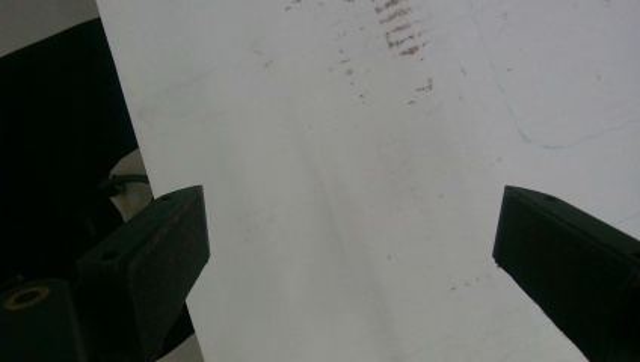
distance from the spot at pixel x=245, y=308 to the spot at pixel x=379, y=134 (centimetres):
17.9
pixel of the white sheet:
x=340, y=151
